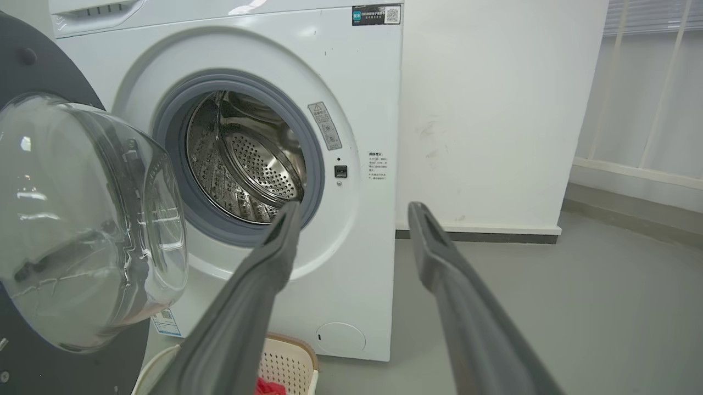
Between the point at 323,293 and the point at 373,361, what's closest to the camera?
Answer: point at 323,293
Does the point at 397,372 or the point at 100,329 sit farther from the camera?
Answer: point at 397,372
How far does the camera sit from the point at 370,362 in centimeters? A rough figure will do. Just the number.
Answer: 67
